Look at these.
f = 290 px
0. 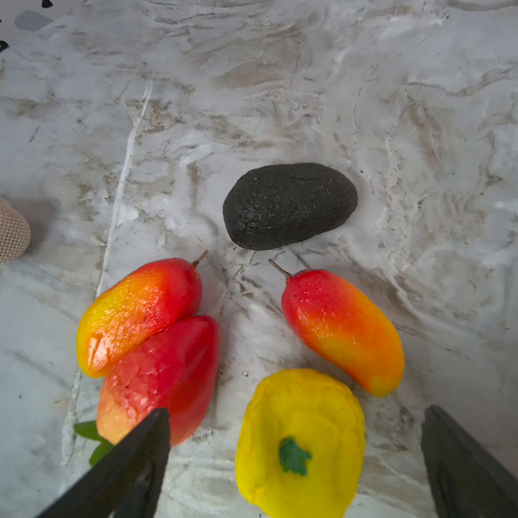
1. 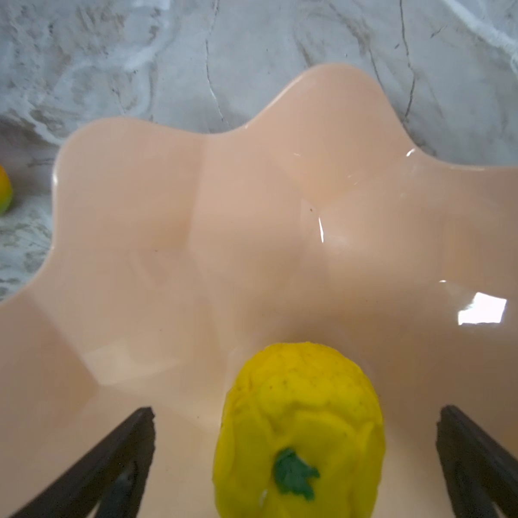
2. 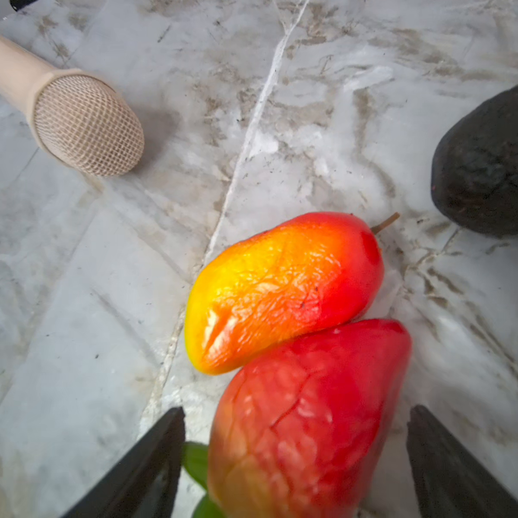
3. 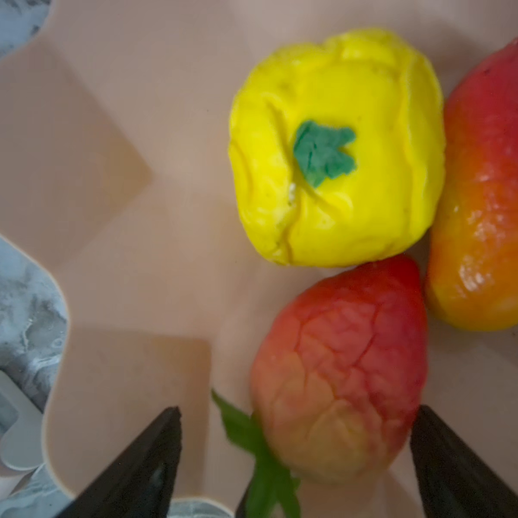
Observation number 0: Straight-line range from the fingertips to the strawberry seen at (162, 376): 3.5 in.
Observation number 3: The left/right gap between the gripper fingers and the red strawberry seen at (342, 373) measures 0.5 in right.
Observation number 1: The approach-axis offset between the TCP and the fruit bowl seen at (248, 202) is 2.8 in.
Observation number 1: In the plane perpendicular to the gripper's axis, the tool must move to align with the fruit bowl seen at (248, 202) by 0.8 in left and 1.8 in up.
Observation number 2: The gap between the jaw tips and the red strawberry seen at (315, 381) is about 0.9 in.
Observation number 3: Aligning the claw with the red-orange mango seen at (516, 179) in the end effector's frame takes 2.2 in right and 2.8 in up.
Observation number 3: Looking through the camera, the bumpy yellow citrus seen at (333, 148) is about 2.5 in away.
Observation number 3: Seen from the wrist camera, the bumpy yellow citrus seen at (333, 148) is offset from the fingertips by 0.4 in right.
